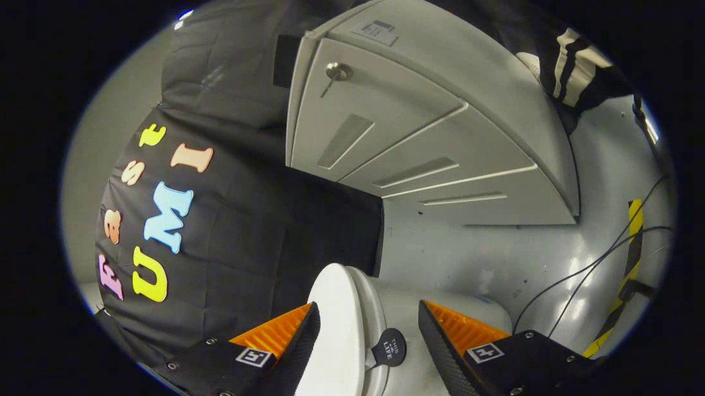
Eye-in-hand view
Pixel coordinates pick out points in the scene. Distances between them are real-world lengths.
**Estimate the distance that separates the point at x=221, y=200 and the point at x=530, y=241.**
approximately 46.6 inches

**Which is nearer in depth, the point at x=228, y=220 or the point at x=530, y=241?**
the point at x=530, y=241

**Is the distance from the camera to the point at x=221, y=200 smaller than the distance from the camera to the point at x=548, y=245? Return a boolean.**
false

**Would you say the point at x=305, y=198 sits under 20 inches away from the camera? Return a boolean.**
false

